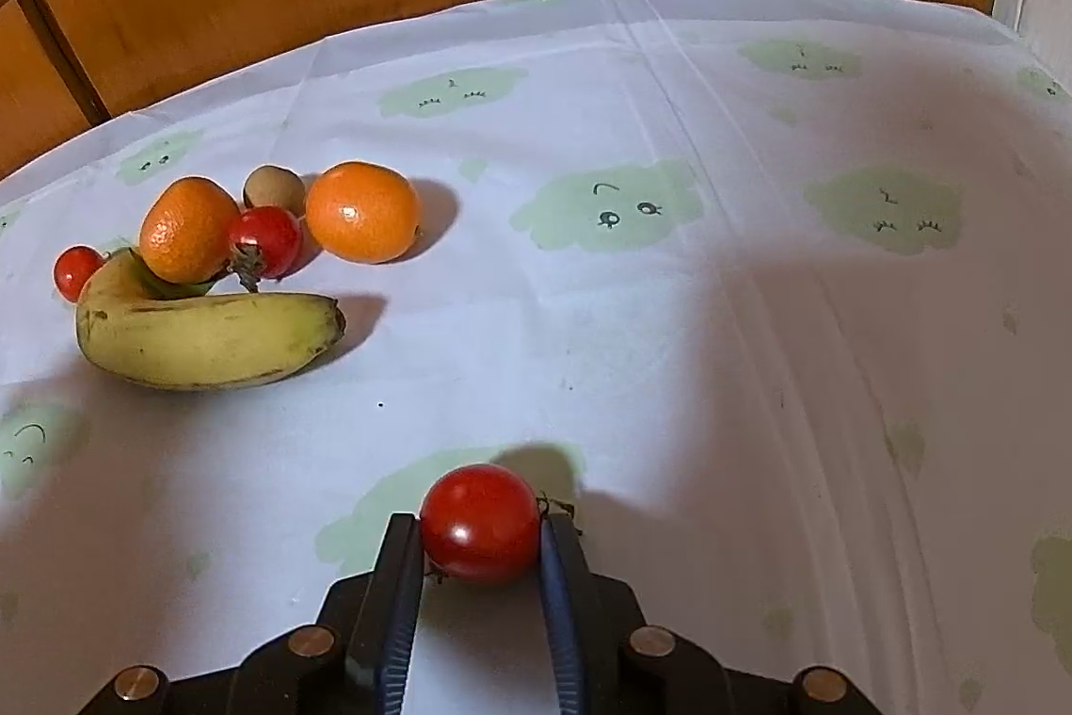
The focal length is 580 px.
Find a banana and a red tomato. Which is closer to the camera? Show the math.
Banana: pixel (221, 337), depth ~ 15.5 cm
Red tomato: pixel (478, 516), depth ~ 10.9 cm
Depths: 10.9 < 15.5
Answer: red tomato
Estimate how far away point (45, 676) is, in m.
0.12
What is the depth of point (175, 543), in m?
0.15
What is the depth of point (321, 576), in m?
0.13
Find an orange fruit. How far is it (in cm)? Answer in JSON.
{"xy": [362, 210], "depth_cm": 17.7}
